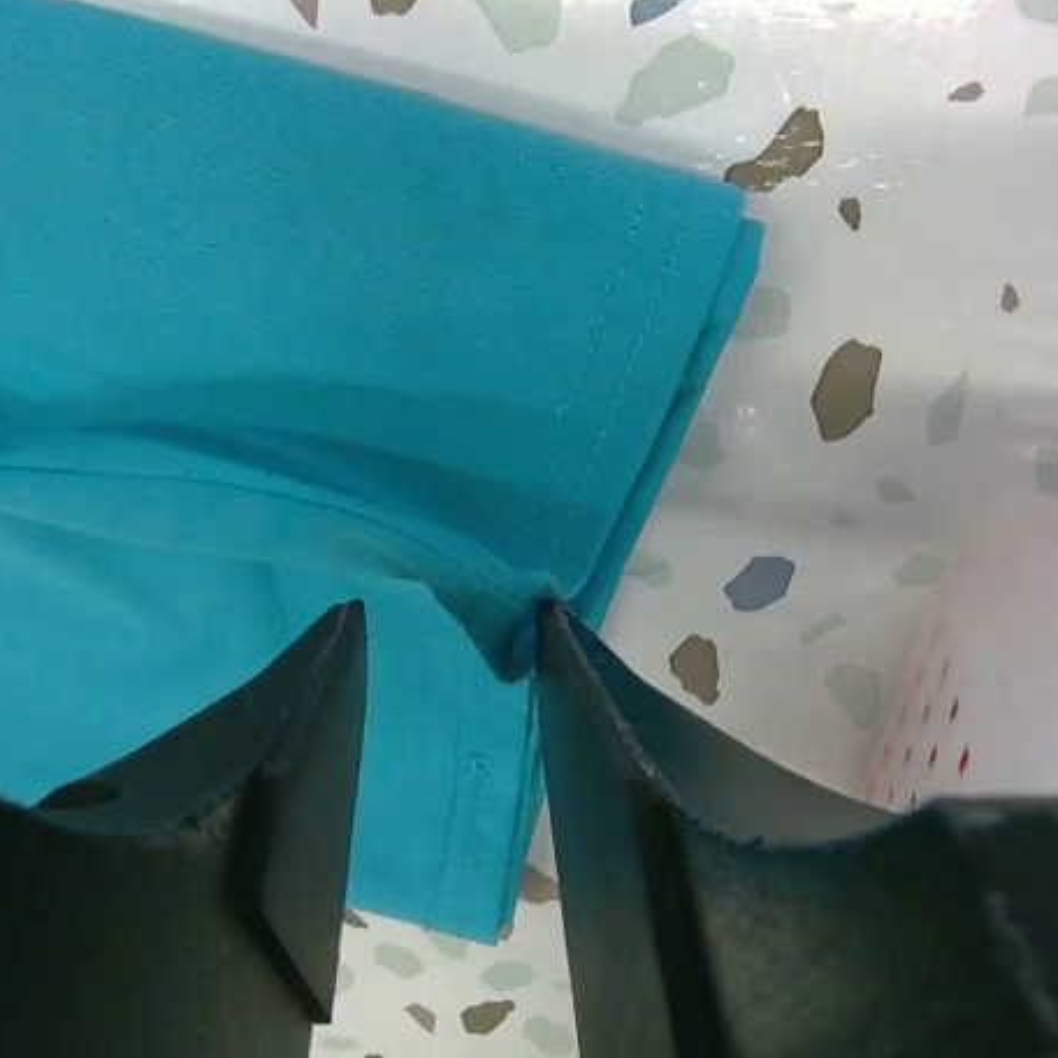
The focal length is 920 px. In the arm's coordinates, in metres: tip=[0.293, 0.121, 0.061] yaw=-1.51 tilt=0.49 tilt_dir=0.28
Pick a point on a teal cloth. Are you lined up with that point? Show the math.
Teal cloth: at (114, 339)
Going straight down, the gripper lands at: (468, 545)
Gap right in the picture: about -0.076 m
Gap up in the picture: about 0.035 m
Picture right, in the arm's axes = (cos(yaw), sin(yaw)) = (cos(-1.51), sin(-1.51)) = (0.061, -0.998)
Picture up, in the arm's axes = (-sin(yaw), cos(yaw)) = (0.998, 0.061)
Move = gap right * picture right + gap up * picture up = -0.076 * (0.061, -0.998) + 0.035 * (0.998, 0.061) = (0.030, 0.078) m
Target = tip + move = (0.293, 0.121) + (0.030, 0.078) = (0.323, 0.199) m
Distance to move = sqrt(0.030^2 + 0.078^2) = 0.084 m
Lined up (within 0.02 m)? 0.084 >= 0.02, so no
